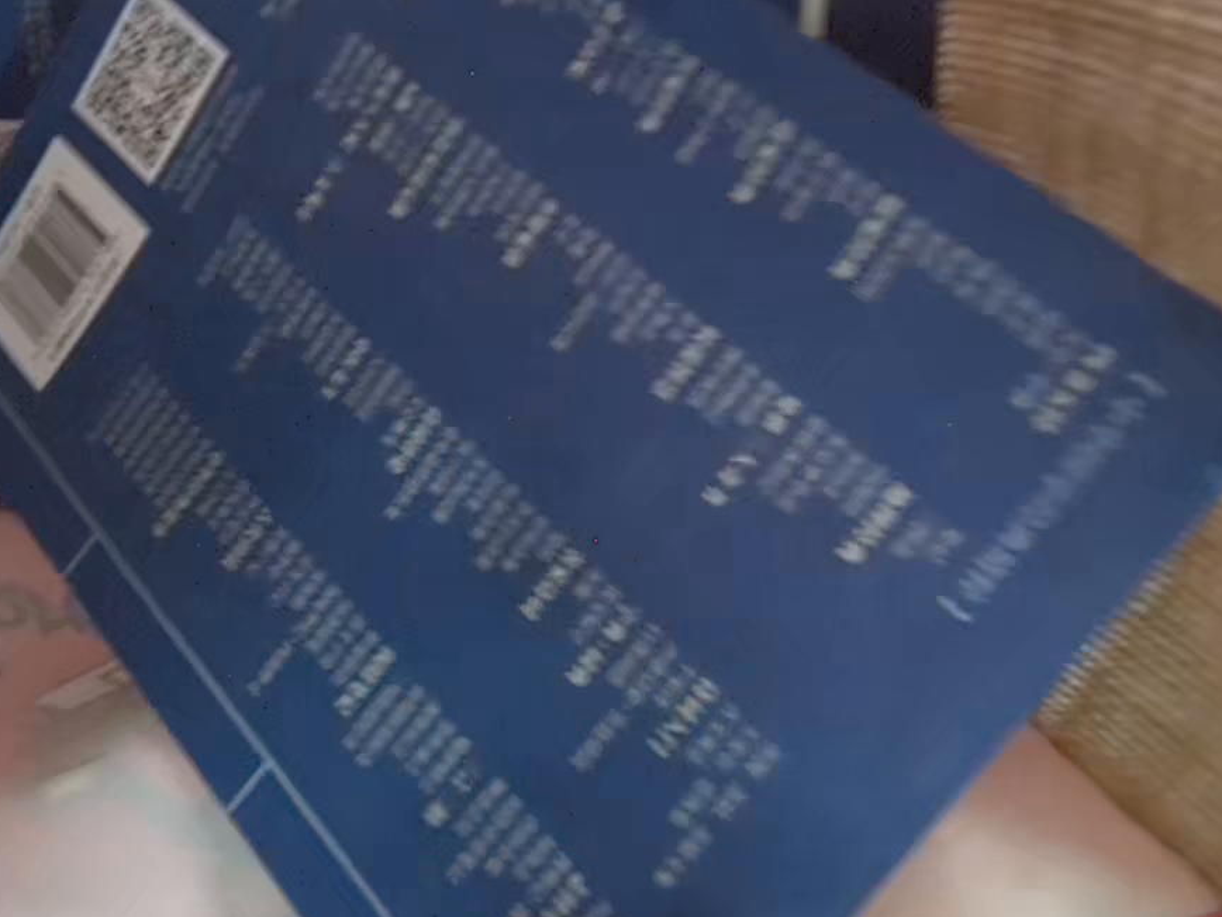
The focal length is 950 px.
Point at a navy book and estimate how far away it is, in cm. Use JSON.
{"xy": [596, 450], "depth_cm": 13.6}
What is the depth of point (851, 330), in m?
0.121
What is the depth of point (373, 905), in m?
0.155
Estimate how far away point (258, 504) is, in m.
0.161
